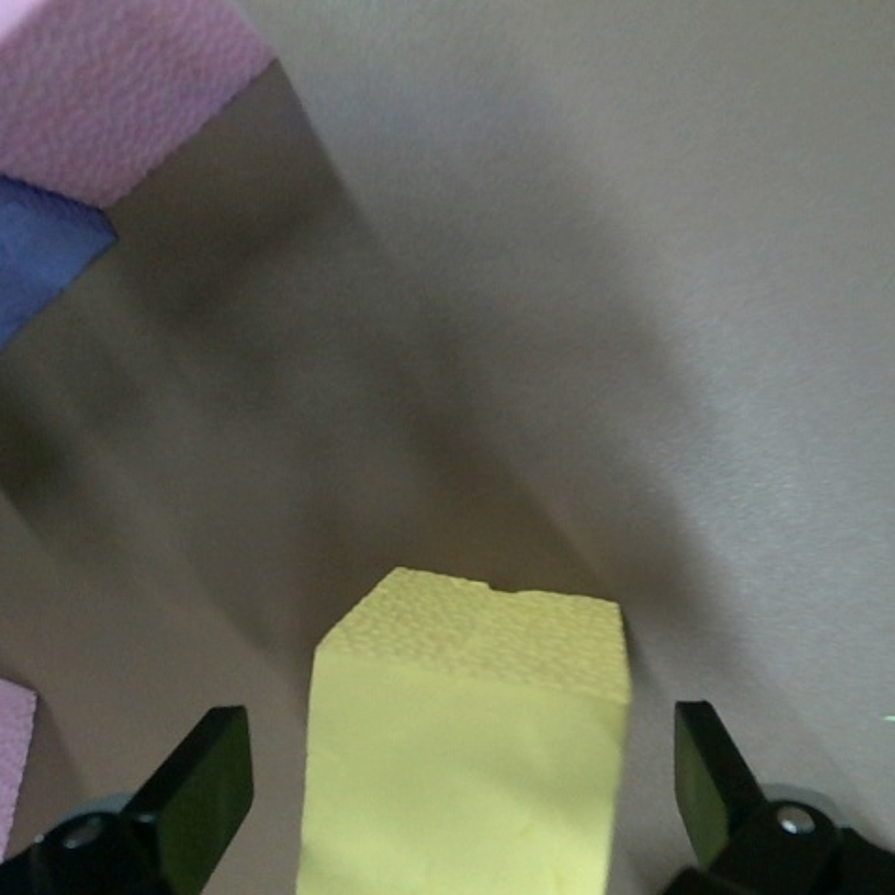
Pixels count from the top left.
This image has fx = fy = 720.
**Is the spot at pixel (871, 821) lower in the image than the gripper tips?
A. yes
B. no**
A

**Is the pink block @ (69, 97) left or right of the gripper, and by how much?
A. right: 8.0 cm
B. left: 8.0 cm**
B

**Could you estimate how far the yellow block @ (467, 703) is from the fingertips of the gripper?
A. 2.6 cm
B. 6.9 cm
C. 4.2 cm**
C

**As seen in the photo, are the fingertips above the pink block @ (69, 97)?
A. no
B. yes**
A

